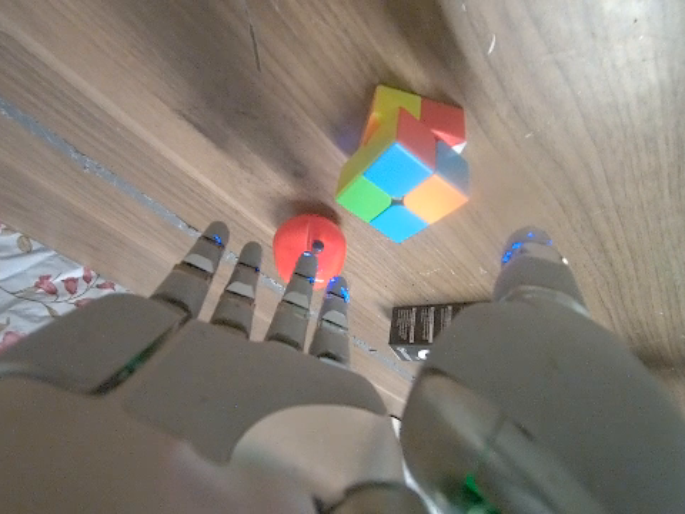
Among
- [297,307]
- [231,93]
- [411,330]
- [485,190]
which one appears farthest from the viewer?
[411,330]

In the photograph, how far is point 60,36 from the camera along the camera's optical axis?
0.179 m

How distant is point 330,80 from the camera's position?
0.177 metres

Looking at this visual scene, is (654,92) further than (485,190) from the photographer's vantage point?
No

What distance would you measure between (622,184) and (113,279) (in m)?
0.578

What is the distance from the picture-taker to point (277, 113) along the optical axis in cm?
19.7

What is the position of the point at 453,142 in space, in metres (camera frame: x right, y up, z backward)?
(0.054, 0.053, -0.168)

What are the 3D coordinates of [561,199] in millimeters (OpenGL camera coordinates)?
(136, 33, -216)

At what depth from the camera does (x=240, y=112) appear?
20.0 cm

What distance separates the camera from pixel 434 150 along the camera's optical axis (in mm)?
158

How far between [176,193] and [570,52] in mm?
278

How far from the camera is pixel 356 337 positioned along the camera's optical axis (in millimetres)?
451

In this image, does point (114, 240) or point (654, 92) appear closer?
point (654, 92)

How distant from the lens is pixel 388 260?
0.971 ft

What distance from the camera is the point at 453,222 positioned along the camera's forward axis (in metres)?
0.245

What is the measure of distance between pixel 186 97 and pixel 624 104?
0.236 meters

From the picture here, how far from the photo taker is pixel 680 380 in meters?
0.374

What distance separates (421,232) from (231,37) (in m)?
0.176

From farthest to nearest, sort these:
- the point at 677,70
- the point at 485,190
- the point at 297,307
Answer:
1. the point at 485,190
2. the point at 677,70
3. the point at 297,307

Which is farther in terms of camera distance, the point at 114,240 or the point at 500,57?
the point at 114,240

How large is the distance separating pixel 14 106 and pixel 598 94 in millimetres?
378

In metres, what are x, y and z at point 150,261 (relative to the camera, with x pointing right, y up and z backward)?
(-0.248, -0.006, -0.389)

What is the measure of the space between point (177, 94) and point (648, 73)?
0.243m
